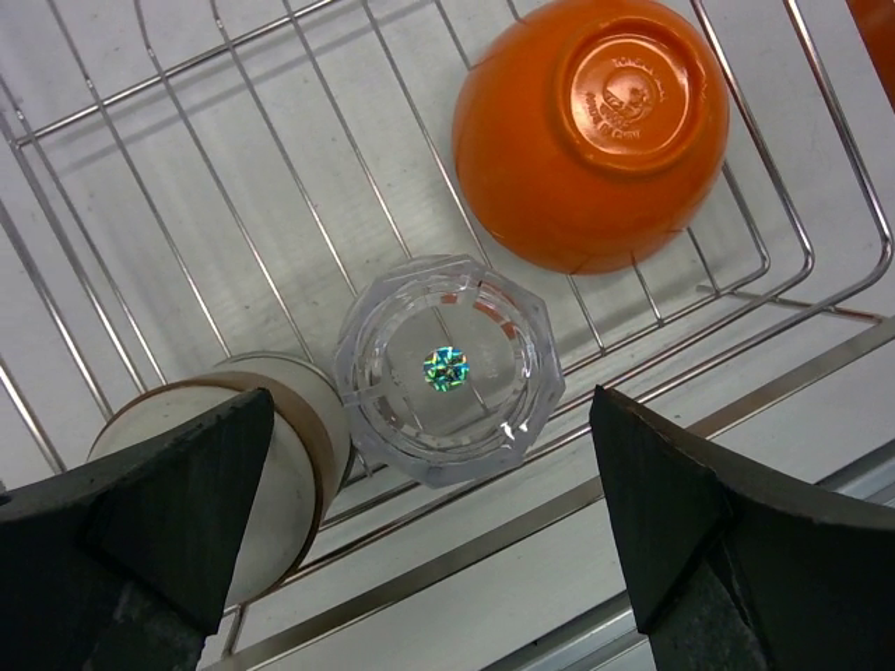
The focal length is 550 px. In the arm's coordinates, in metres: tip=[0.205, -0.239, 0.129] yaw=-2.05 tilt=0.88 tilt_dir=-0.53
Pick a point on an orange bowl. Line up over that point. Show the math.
Orange bowl: at (592, 118)
Spot straight below the gripper: (425, 425)
Offset right in the picture ≈ 0.058 m
Offset up in the picture ≈ 0.103 m
Picture right, in the arm's axes = (cos(yaw), sin(yaw)) = (cos(-2.05), sin(-2.05)) = (-0.461, -0.887)
Picture up, in the arm's axes = (-sin(yaw), cos(yaw)) = (0.887, -0.461)
Move = offset right × picture right + offset up × picture up = 0.058 × (-0.461, -0.887) + 0.103 × (0.887, -0.461) = (0.065, -0.099) m
Goal = tip + move = (0.205, -0.239) + (0.065, -0.099) = (0.270, -0.338) m
Distance to move = √(0.065² + (-0.099)²) = 0.118 m
Already lined up (within 0.02 m)? 0.118 ≥ 0.02, so no
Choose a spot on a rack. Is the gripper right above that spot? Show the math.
Rack: at (716, 292)
Spot straight below the gripper: (425, 425)
Offset right in the picture ≈ 0.142 m
Offset up in the picture ≈ 0.051 m
Picture right, in the arm's axes = (cos(yaw), sin(yaw)) = (cos(-2.05), sin(-2.05)) = (-0.461, -0.887)
Picture up, in the arm's axes = (-sin(yaw), cos(yaw)) = (0.887, -0.461)
Move = offset right × picture right + offset up × picture up = 0.142 × (-0.461, -0.887) + 0.051 × (0.887, -0.461) = (-0.020, -0.149) m
Goal = tip + move = (0.205, -0.239) + (-0.020, -0.149) = (0.185, -0.388) m
Distance to move = √((-0.020)² + (-0.149)²) = 0.150 m
Lined up (within 0.02 m)? 0.150 ≥ 0.02, so no
